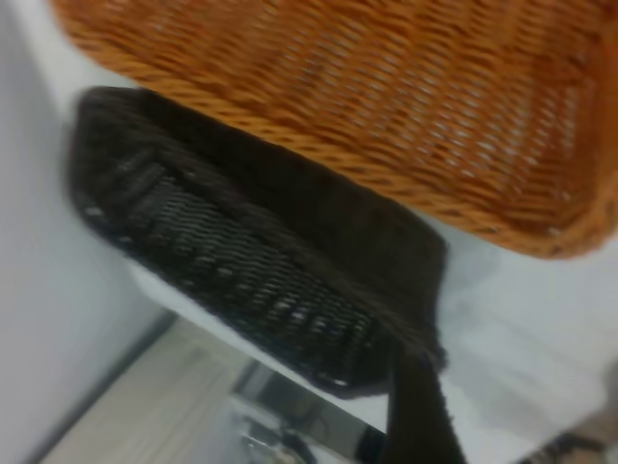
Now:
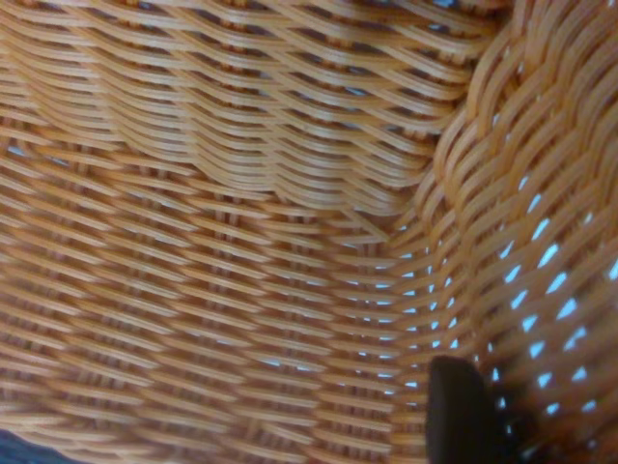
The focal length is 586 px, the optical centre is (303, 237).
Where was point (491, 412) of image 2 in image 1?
on the gripper
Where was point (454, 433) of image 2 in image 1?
on the gripper
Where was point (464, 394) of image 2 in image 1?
on the gripper
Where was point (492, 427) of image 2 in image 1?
on the gripper
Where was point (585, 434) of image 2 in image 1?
on the gripper
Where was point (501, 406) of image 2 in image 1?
on the gripper
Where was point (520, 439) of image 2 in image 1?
on the gripper
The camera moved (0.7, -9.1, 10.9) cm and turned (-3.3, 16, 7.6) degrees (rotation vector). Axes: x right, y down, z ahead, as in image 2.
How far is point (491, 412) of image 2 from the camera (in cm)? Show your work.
In image 1: it moves with the camera, so can't triangulate
Depth: about 9.8 cm
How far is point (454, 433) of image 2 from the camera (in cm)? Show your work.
In image 1: it moves with the camera, so can't triangulate
Depth: about 9.3 cm
